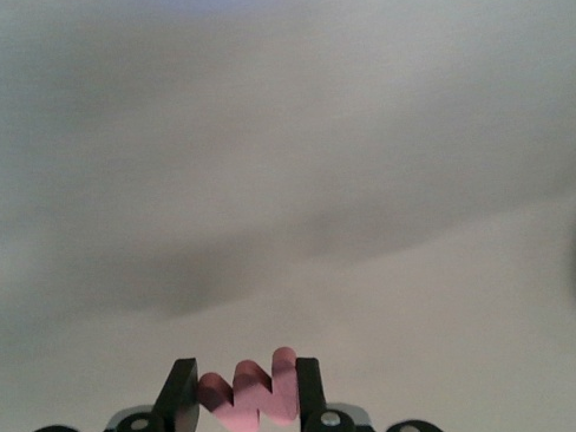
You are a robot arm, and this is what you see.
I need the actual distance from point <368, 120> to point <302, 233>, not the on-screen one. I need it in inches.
2.4 inches
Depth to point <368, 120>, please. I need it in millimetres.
195 millimetres
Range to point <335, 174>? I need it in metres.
0.206 metres
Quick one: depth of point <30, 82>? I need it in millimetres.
173 millimetres
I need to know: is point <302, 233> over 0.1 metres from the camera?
Yep
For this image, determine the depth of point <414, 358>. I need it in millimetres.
275 millimetres
